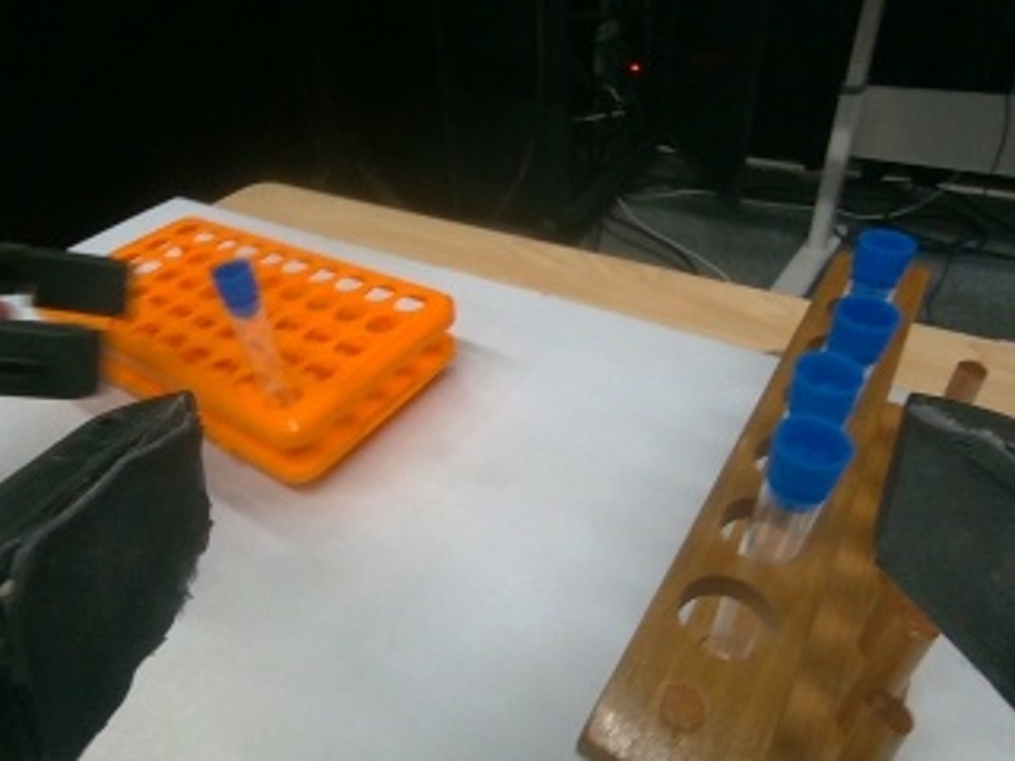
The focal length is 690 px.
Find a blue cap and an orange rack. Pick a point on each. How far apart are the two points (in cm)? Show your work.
Blue cap: pixel (813, 445), depth ≈ 15.6 cm
Orange rack: pixel (360, 321), depth ≈ 35.3 cm
Gap across the image ≈ 14.1 cm
Depth gap = 35.3 - 15.6 = 19.7 cm
Straight-line distance = √(gap across the image² + depth gap²) = √(14.1² + 19.7²) = 24.2 cm
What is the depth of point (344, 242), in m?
0.537
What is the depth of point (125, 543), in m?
0.070
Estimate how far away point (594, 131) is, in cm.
181.3
